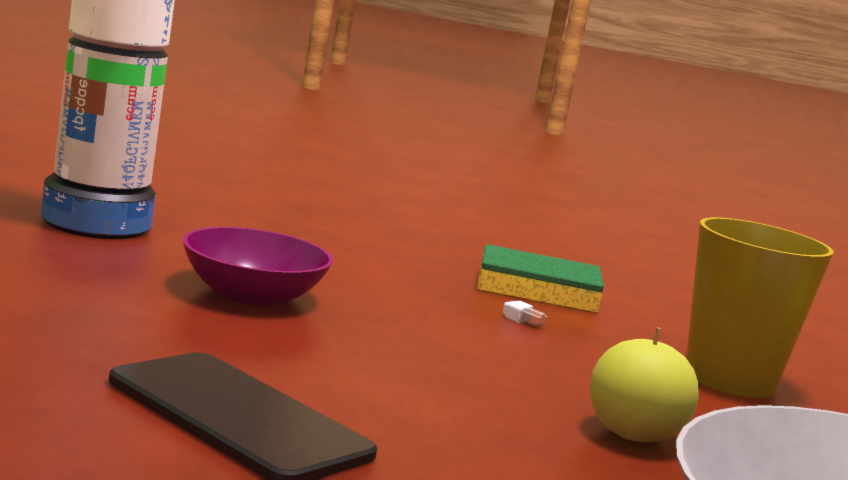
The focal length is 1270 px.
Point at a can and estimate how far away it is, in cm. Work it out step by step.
Position in the image: (96, 211)
Edges: (42, 201), (152, 216)
Apparent span = sqrt((152 - 42)^2 + (216 - 201)^2) = 111 px
Real span: about 8.3 cm
Distance from the camera = focal length * real span / apparent span = 1270 * 8.3 / 111 = 95.0 cm
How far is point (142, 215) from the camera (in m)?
0.977
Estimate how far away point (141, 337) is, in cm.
77.5
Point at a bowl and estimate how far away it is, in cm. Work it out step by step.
Position in the image: (257, 256)
Edges: (187, 255), (321, 278)
Apparent span = sqrt((321 - 187)^2 + (278 - 255)^2) = 136 px
Real span: about 9.2 cm
Distance from the camera = focal length * real span / apparent span = 1270 * 9.2 / 136 = 85.9 cm
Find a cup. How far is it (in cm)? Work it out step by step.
Position in the image: (750, 302)
Edges: (692, 297), (804, 320)
Apparent span = sqrt((804 - 692)^2 + (320 - 297)^2) = 114 px
Real span: about 7.6 cm
Distance from the camera = focal length * real span / apparent span = 1270 * 7.6 / 114 = 84.7 cm
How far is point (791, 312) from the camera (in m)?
0.855
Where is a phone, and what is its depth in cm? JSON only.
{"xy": [243, 417], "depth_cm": 66.4}
